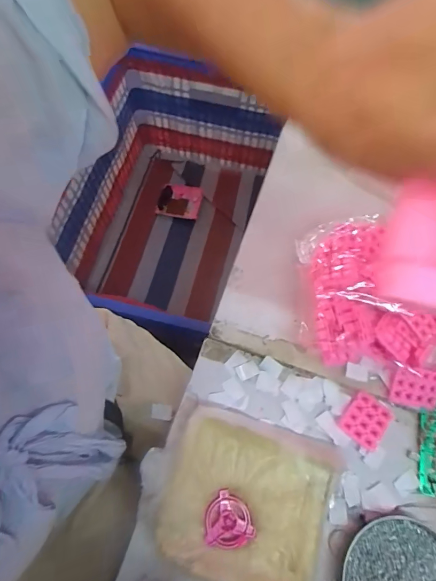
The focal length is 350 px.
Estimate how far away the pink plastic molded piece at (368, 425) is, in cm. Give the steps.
Edges: (384, 403), (357, 445)
True size ~ 6.5 cm
Size in the image = sqrt((384 - 357)**2 + (445 - 403)**2) = 50 px
Depth = focal length * true size / size in the image = 350 * 6.5 / 50 = 45.5 cm
